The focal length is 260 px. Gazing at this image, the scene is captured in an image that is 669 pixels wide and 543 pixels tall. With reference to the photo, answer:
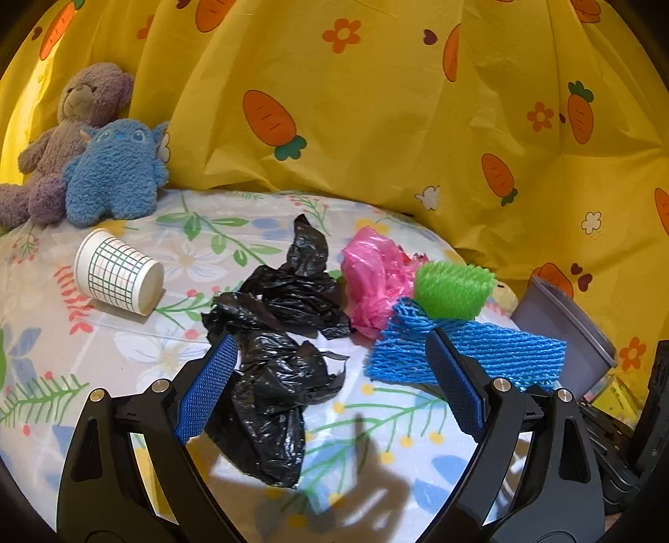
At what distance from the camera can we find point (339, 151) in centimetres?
45.2

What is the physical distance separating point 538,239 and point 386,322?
0.642m

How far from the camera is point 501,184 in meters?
0.533

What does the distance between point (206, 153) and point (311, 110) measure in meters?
0.213

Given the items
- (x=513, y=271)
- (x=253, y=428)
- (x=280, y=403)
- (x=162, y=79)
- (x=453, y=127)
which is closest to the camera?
(x=253, y=428)

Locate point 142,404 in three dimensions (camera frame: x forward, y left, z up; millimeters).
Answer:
(55, 60, -44)

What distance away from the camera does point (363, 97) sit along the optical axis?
376 mm

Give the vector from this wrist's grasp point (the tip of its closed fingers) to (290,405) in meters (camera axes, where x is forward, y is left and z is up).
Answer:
(0.016, 0.026, -0.056)

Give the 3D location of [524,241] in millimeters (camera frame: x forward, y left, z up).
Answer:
(581, -564, 71)

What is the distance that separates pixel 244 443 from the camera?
0.384ft

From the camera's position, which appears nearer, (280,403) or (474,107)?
(280,403)

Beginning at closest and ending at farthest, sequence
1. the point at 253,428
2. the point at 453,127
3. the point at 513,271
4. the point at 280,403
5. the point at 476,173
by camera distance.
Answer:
1. the point at 253,428
2. the point at 280,403
3. the point at 453,127
4. the point at 476,173
5. the point at 513,271

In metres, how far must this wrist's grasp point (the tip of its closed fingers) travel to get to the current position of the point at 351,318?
0.121

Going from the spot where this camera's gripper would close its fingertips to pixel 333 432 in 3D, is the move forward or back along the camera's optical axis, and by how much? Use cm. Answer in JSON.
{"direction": "forward", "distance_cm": 2.3}

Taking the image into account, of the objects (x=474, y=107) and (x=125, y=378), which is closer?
(x=125, y=378)

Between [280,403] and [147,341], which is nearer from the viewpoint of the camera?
[280,403]

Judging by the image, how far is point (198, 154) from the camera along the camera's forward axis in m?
0.342

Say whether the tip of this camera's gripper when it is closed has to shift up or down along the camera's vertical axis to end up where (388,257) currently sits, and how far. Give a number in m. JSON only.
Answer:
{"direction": "up", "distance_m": 0.044}

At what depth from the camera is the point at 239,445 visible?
0.117m

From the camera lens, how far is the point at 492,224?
60.2 cm

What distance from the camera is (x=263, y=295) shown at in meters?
0.215

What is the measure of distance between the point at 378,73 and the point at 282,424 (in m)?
0.493

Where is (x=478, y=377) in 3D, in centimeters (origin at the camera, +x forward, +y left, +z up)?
(7.3, -5.2, -4.0)

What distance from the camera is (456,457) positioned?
0.478 ft

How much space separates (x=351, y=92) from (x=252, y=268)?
350 mm

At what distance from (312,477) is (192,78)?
0.489 metres

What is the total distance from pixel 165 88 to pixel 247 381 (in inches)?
19.51
